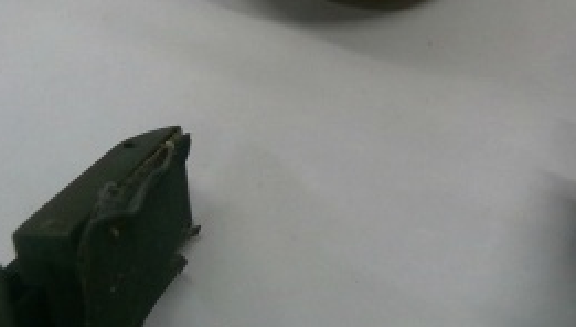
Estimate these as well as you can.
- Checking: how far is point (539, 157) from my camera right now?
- 10.3 centimeters
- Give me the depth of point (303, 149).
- 11.1 centimeters
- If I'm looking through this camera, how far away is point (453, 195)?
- 10.2 centimeters
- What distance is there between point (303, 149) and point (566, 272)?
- 6.1 centimeters
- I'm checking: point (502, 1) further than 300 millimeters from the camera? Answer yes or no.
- no
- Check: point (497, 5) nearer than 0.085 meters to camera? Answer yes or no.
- no
